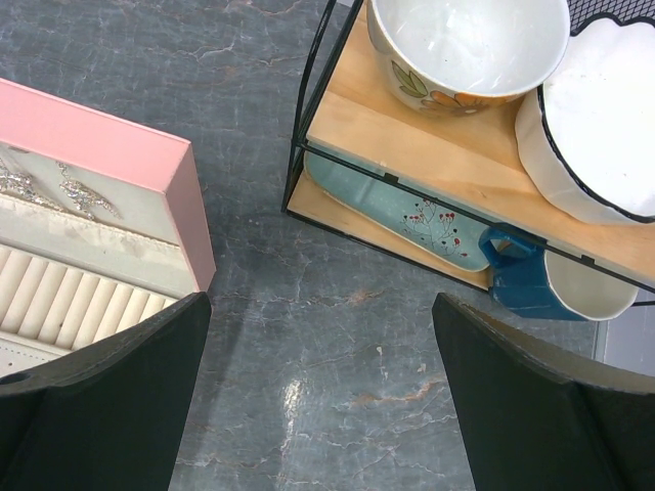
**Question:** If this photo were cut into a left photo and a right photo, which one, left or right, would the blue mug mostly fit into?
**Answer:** right

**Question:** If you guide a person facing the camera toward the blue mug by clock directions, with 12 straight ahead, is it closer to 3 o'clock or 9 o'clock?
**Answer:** 9 o'clock

